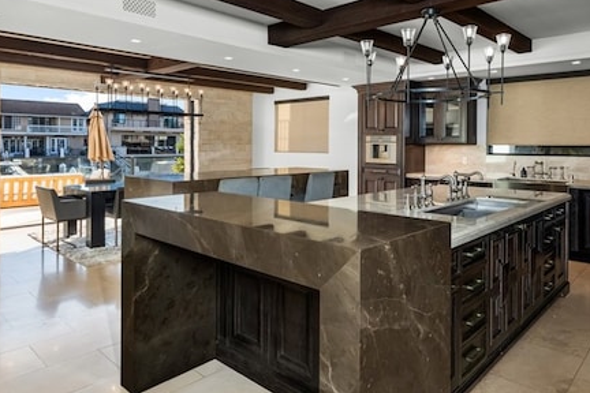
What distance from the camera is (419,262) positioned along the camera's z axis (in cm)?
171

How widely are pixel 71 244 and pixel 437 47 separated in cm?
553

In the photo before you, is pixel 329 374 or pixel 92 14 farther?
pixel 92 14

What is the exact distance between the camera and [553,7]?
3.80 metres

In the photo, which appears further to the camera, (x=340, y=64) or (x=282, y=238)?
(x=340, y=64)

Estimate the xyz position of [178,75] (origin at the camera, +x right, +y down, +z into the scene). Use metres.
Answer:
(-1.85, -1.93, 6.94)

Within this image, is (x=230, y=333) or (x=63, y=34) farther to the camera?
(x=63, y=34)

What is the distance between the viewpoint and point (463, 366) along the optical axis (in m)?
2.42

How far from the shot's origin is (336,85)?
756cm

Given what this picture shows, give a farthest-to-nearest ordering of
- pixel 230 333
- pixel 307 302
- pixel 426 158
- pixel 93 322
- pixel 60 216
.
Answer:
pixel 426 158 > pixel 60 216 > pixel 93 322 > pixel 230 333 > pixel 307 302

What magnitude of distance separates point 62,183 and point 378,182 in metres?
5.75

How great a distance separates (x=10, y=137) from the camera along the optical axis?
7.24 metres

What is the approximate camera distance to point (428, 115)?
6763 millimetres

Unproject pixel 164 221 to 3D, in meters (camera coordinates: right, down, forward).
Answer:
(-0.66, 0.12, 2.28)

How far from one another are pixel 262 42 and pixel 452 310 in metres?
3.39

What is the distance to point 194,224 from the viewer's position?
2096 mm

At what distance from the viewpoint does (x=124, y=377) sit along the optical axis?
2601 mm

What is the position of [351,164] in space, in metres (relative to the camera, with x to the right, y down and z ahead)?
(1.03, -0.59, 7.89)

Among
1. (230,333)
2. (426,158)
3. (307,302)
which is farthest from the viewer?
(426,158)

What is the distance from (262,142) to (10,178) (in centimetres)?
467

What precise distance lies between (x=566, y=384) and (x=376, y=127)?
194 inches

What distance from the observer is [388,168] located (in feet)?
22.6

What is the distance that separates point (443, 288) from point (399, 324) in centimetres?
33
